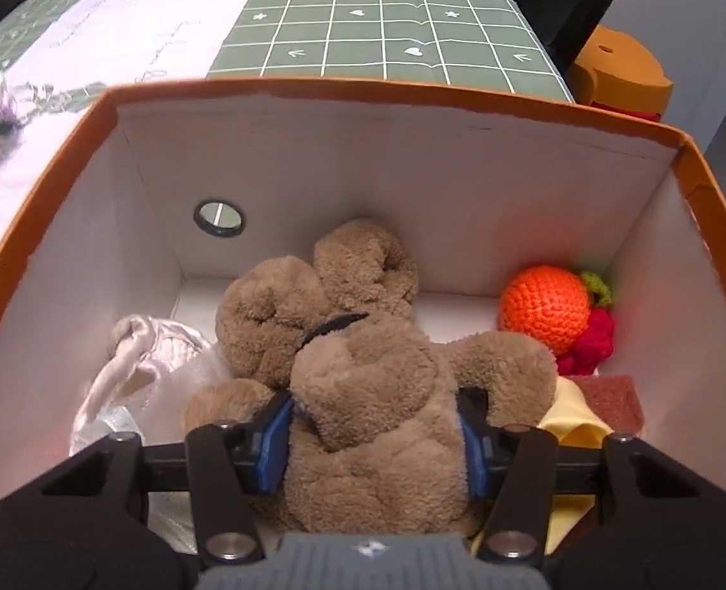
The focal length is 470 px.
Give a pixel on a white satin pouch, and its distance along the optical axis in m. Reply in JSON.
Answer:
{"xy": [150, 355], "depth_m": 0.159}

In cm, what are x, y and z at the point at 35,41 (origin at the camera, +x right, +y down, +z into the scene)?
(-42.1, -32.2, 43.9)

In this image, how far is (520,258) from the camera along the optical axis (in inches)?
7.76

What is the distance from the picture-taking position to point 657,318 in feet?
0.514

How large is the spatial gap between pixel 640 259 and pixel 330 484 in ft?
0.489

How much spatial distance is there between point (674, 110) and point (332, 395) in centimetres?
139.9

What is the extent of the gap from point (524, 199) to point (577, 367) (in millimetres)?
78

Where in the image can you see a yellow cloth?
[571,412]

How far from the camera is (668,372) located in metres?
0.145

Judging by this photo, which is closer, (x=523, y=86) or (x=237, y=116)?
(x=237, y=116)

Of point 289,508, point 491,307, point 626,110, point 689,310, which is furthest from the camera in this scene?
point 626,110

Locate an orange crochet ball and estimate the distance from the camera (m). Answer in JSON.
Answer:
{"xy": [542, 307], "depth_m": 0.184}

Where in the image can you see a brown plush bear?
(316, 324)

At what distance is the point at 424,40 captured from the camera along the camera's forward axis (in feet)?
1.240

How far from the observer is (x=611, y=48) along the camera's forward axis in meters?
0.757

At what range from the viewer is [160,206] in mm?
188

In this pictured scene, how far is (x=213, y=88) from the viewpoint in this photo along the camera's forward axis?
13.9 centimetres

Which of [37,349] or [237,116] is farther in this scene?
[237,116]

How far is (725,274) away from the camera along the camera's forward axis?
0.116m

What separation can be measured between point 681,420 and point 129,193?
218 millimetres

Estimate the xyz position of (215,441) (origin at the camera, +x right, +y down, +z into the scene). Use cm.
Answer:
(-2.9, 2.9, 8.9)

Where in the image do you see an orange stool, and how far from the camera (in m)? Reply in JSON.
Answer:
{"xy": [623, 68], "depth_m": 0.711}

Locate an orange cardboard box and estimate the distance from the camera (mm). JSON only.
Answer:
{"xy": [380, 91], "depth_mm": 138}
